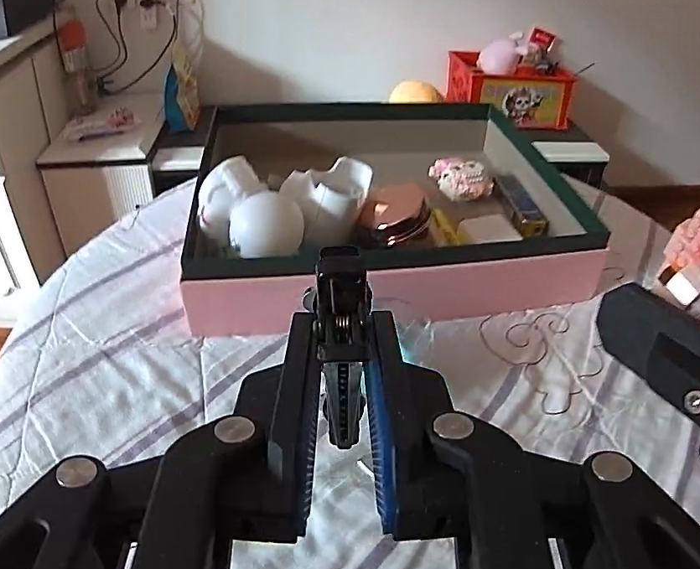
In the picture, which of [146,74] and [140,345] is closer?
[140,345]

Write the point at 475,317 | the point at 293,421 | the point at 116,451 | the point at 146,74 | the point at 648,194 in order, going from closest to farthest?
the point at 293,421
the point at 116,451
the point at 475,317
the point at 146,74
the point at 648,194

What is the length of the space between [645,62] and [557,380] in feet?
5.316

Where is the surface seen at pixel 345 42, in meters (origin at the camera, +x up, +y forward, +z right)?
(0.657, 1.301, -0.009)

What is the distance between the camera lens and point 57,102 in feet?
3.638

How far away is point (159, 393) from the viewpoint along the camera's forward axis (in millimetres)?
272

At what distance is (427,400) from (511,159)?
0.401 meters

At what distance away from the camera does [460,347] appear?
31.3 centimetres

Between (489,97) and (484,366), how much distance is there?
111.5 cm

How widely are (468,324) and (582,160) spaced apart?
106.9cm

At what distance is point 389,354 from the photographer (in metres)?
0.102

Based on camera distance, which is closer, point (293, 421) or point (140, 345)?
point (293, 421)

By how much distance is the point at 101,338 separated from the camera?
297 millimetres

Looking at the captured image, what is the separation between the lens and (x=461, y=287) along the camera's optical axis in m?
0.313

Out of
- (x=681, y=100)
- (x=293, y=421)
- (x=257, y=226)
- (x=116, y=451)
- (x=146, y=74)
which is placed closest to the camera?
(x=293, y=421)

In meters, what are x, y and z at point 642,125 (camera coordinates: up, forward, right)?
(0.524, 1.568, 1.053)

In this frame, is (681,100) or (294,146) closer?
(294,146)

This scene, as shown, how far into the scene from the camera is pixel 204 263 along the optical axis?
281 millimetres

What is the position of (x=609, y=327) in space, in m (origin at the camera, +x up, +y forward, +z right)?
(-0.012, 0.109, 0.060)

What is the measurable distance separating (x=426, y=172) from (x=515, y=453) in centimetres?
41.9

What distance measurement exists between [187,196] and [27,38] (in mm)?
900

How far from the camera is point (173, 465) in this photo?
72 millimetres

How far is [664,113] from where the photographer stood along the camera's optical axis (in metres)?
1.543
